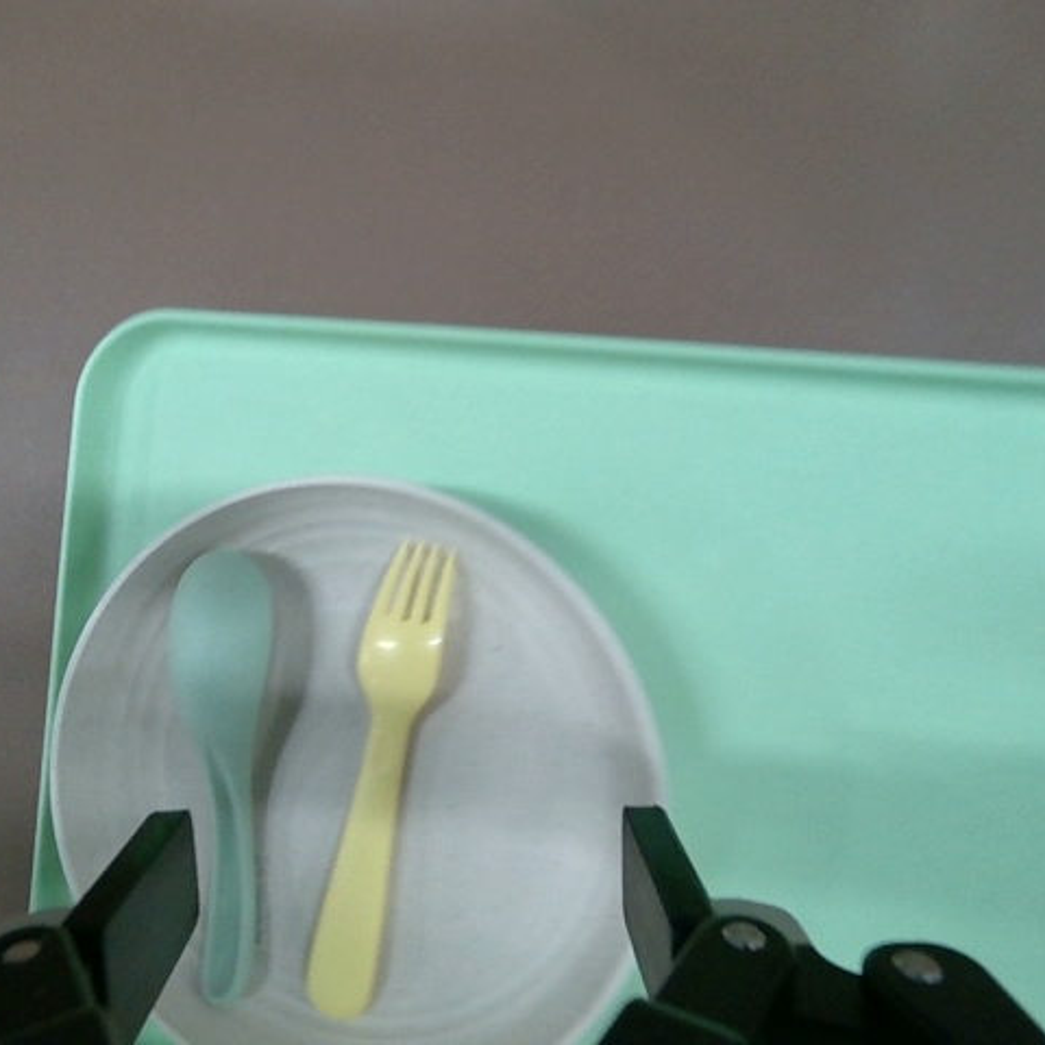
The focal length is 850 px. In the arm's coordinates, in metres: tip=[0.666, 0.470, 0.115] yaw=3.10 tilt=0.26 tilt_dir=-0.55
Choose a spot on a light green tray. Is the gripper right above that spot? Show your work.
Light green tray: at (867, 571)
Where the gripper would land: (503, 718)
Error right in the image ≈ 0.109 m
Error up in the image ≈ 0.046 m
Image right, in the arm's axes = (cos(yaw), sin(yaw)) = (cos(3.10), sin(3.10)) = (-0.999, 0.042)
Image up, in the arm's axes = (-sin(yaw), cos(yaw)) = (-0.042, -0.999)
Move = error right · image right + error up · image up = 0.109 · (-0.999, 0.042) + 0.046 · (-0.042, -0.999) = (-0.111, -0.041) m
Goal = tip + move = (0.666, 0.470) + (-0.111, -0.041) = (0.555, 0.429) m
Length of the move = √((-0.111)² + (-0.041)²) = 0.118 m
Lined up (within 0.02 m)? 0.118 ≥ 0.02, so no
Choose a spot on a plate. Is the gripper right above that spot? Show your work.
Plate: at (534, 750)
Where the gripper would land: (503, 718)
Error right in the image ≈ 0.009 m
Error up in the image ≈ -0.011 m
Image right, in the arm's axes = (cos(yaw), sin(yaw)) = (cos(3.10), sin(3.10)) = (-0.999, 0.042)
Image up, in the arm's axes = (-sin(yaw), cos(yaw)) = (-0.042, -0.999)
Move = error right · image right + error up · image up = 0.009 · (-0.999, 0.042) + (-0.011) · (-0.042, -0.999) = (-0.009, 0.011) m
Goal = tip + move = (0.666, 0.470) + (-0.009, 0.011) = (0.657, 0.481) m
Length of the move = √((-0.009)² + 0.011²) = 0.014 m
Lined up (within 0.02 m)? 0.014 < 0.02, so yes
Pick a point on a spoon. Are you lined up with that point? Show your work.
Spoon: at (220, 610)
Where the gripper would land: (503, 718)
Error right in the image ≈ -0.083 m
Error up in the image ≈ 0.036 m
Image right, in the arm's axes = (cos(yaw), sin(yaw)) = (cos(3.10), sin(3.10)) = (-0.999, 0.042)
Image up, in the arm's axes = (-sin(yaw), cos(yaw)) = (-0.042, -0.999)
Move = error right · image right + error up · image up = -0.083 · (-0.999, 0.042) + 0.036 · (-0.042, -0.999) = (0.081, -0.039) m
Goal = tip + move = (0.666, 0.470) + (0.081, -0.039) = (0.747, 0.431) m
Length of the move = √(0.081² + (-0.039)²) = 0.090 m
Lined up (within 0.02 m)? 0.090 ≥ 0.02, so no
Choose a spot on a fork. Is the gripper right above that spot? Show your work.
Fork: at (403, 632)
Where the gripper would land: (503, 718)
Error right in the image ≈ -0.028 m
Error up in the image ≈ 0.028 m
Image right, in the arm's axes = (cos(yaw), sin(yaw)) = (cos(3.10), sin(3.10)) = (-0.999, 0.042)
Image up, in the arm's axes = (-sin(yaw), cos(yaw)) = (-0.042, -0.999)
Move = error right · image right + error up · image up = -0.028 · (-0.999, 0.042) + 0.028 · (-0.042, -0.999) = (0.027, -0.029) m
Goal = tip + move = (0.666, 0.470) + (0.027, -0.029) = (0.693, 0.441) m
Length of the move = √(0.027² + (-0.029)²) = 0.040 m
Lined up (within 0.02 m)? 0.040 ≥ 0.02, so no
